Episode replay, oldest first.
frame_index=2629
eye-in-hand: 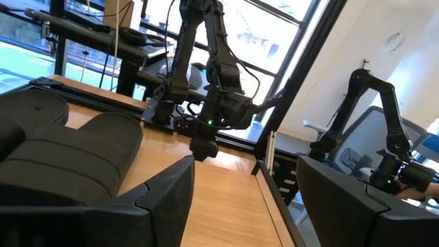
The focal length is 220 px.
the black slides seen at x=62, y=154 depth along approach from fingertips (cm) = 8.1
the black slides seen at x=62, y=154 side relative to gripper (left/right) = left
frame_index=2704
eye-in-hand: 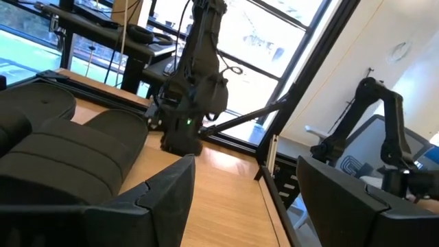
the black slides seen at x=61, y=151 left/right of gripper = left
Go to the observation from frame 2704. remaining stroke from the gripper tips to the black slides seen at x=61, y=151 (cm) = 7.9
